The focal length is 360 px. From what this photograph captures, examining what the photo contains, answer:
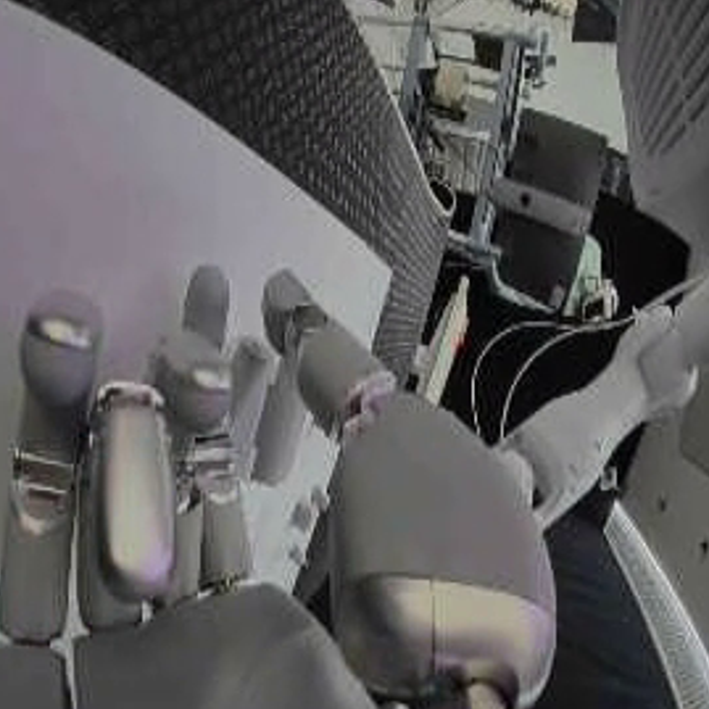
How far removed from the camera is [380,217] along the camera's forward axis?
0.319 m

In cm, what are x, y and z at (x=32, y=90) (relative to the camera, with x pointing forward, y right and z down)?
(5.4, -7.4, -5.6)

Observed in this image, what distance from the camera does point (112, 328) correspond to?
3.79 inches

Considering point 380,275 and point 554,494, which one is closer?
point 380,275

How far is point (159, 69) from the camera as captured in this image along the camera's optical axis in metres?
0.088

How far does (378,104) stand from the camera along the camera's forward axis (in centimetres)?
25.3

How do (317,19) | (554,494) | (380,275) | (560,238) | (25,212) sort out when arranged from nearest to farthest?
(25,212) < (317,19) < (380,275) < (554,494) < (560,238)

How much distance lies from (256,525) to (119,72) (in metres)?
0.243

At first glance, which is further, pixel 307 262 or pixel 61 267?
pixel 307 262

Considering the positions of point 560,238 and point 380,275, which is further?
point 560,238

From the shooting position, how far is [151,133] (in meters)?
0.092

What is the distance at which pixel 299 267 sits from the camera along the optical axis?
0.655ft

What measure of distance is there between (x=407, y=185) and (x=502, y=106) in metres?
0.994

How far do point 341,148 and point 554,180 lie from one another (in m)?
1.248

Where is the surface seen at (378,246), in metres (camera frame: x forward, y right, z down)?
(0.332, 0.024, -0.080)

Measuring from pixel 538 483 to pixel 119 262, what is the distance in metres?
0.520

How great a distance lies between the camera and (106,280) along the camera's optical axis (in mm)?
90

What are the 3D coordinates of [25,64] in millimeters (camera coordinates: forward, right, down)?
(50, -74, -61)

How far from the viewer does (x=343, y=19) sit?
0.180m

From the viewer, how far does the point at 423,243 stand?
1.697ft

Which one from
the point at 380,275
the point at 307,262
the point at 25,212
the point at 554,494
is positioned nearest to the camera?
the point at 25,212

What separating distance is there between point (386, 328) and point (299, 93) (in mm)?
294

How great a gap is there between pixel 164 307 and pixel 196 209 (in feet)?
0.104
